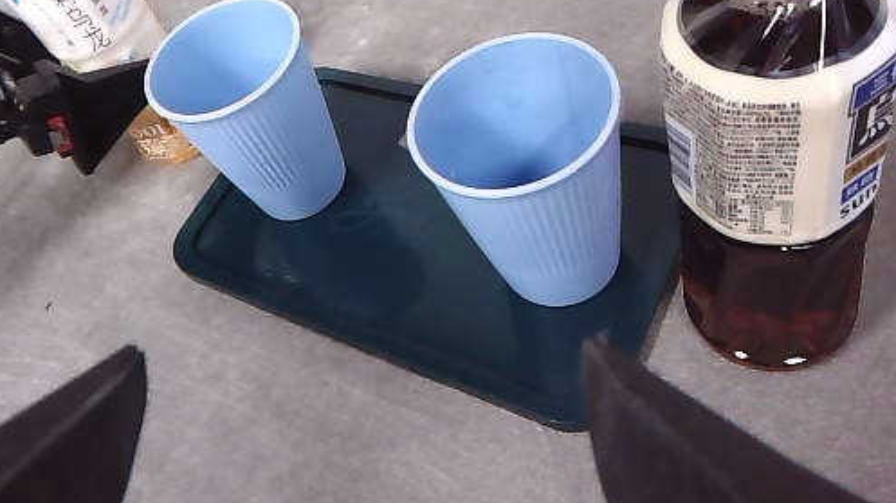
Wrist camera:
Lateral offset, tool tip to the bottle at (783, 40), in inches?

4.2in to the right

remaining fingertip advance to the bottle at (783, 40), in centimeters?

10.5cm

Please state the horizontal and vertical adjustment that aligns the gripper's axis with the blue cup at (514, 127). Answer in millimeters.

68mm to the right / 41mm down

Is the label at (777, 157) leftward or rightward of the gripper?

right

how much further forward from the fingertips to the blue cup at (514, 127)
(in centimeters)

24.5cm

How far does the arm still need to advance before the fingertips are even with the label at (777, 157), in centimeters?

11.2cm

